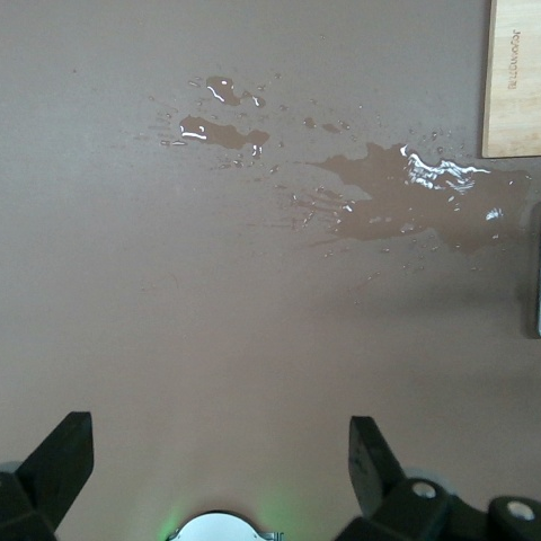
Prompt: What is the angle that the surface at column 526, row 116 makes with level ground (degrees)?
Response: 2

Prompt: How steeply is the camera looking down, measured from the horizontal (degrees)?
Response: 78

